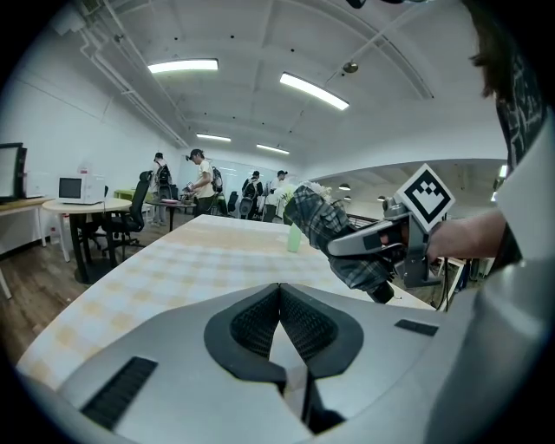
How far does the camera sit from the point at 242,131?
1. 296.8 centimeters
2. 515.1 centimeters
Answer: 2.
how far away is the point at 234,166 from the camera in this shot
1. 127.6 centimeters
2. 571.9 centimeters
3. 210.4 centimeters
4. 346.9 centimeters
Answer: 2.
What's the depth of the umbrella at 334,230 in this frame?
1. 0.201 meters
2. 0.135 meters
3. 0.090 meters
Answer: 1.
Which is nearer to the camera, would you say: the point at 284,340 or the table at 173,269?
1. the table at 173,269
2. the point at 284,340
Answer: 2.
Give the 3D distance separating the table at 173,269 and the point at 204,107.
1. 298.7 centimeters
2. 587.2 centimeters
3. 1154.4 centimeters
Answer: 2.
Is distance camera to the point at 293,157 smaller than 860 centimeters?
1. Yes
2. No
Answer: 1.
